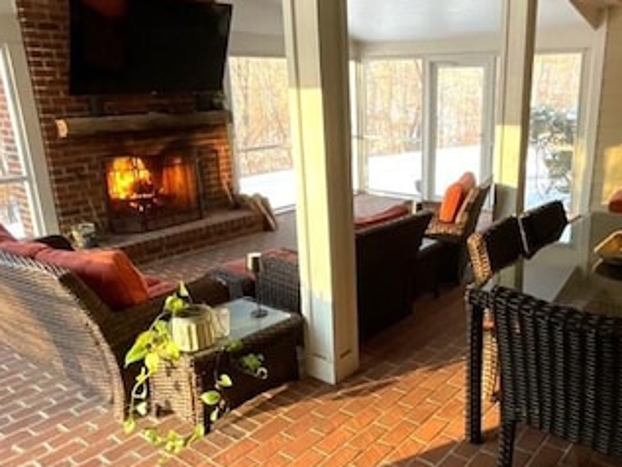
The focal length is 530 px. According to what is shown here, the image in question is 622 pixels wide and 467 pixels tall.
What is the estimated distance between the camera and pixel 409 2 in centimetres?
593

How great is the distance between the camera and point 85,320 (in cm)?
256

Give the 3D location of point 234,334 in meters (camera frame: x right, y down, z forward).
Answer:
(-0.37, 0.52, 2.83)

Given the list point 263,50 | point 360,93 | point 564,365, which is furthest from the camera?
point 360,93

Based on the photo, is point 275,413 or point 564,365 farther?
point 275,413

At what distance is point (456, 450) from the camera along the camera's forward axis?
234 cm

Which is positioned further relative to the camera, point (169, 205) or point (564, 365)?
point (169, 205)

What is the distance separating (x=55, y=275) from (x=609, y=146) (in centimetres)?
562

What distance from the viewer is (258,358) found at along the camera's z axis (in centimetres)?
272

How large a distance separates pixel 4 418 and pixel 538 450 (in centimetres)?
268

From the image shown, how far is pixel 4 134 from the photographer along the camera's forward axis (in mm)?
5122

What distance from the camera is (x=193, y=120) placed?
5.88 meters

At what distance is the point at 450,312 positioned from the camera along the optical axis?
3825mm

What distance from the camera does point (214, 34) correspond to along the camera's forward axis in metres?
5.72

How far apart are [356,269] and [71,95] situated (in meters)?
3.45

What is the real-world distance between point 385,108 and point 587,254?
5860 millimetres

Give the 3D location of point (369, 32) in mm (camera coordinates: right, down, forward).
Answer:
(872, -2790, 7496)

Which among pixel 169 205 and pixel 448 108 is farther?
pixel 448 108

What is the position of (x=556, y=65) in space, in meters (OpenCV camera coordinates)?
(3.01, -2.05, 6.19)

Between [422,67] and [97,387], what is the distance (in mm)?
6061

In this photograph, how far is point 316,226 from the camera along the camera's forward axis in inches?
110

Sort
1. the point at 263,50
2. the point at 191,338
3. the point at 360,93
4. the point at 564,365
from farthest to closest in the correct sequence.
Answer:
the point at 360,93 > the point at 263,50 > the point at 191,338 > the point at 564,365

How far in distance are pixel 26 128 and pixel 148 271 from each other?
155 centimetres
